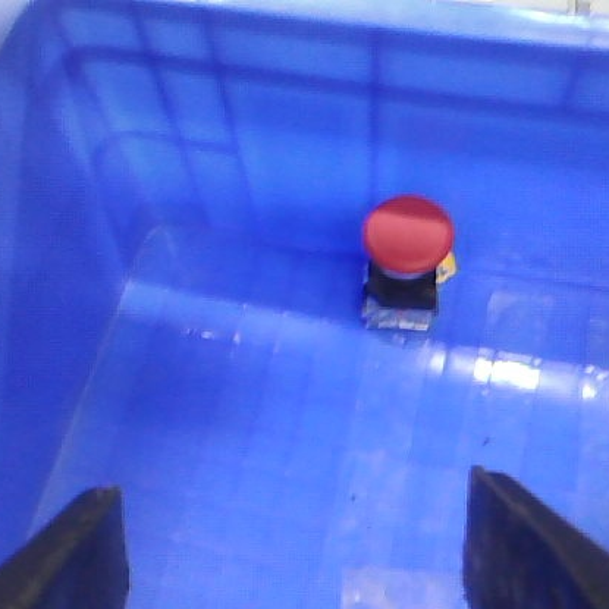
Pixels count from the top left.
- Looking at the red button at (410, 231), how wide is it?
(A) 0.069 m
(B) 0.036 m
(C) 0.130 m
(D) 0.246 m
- B
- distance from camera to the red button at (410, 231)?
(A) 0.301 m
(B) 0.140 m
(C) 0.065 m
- A
